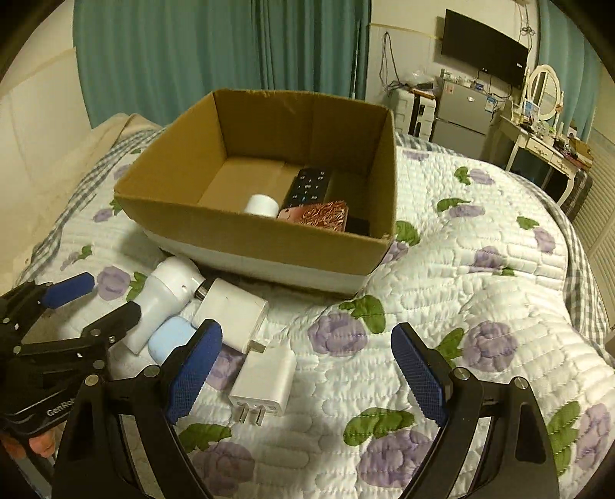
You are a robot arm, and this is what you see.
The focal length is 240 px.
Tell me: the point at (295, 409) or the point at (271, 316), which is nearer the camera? point at (295, 409)
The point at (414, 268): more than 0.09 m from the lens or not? yes
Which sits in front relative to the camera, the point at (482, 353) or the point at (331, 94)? point at (482, 353)
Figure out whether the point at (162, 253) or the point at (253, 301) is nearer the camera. point at (253, 301)
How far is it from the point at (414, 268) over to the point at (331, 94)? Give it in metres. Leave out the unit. 2.053
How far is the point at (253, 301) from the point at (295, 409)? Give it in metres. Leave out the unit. 0.092
